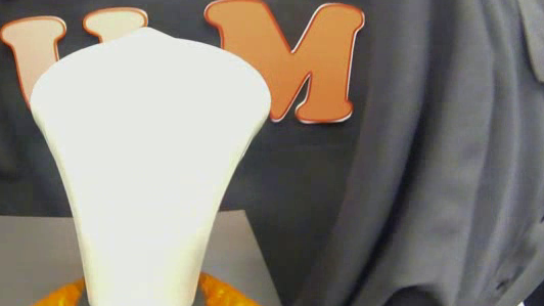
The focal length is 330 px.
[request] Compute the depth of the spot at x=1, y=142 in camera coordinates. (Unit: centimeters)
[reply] 65.3 centimeters
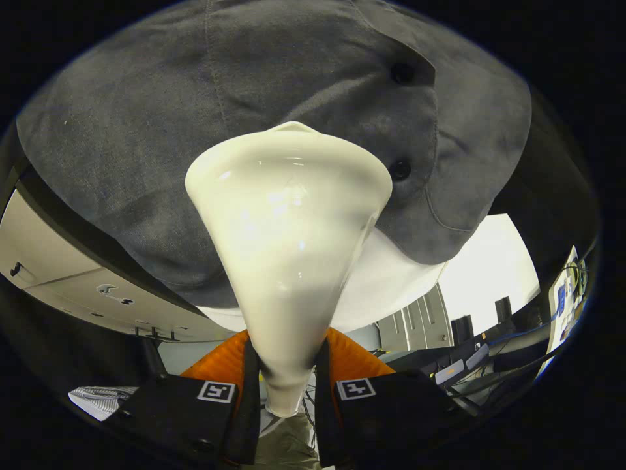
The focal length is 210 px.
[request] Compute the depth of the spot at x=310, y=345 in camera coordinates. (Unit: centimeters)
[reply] 10.5 centimeters
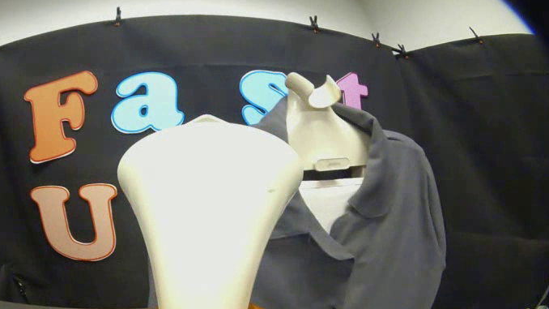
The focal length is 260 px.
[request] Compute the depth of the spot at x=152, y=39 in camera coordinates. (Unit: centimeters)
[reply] 81.5 centimeters
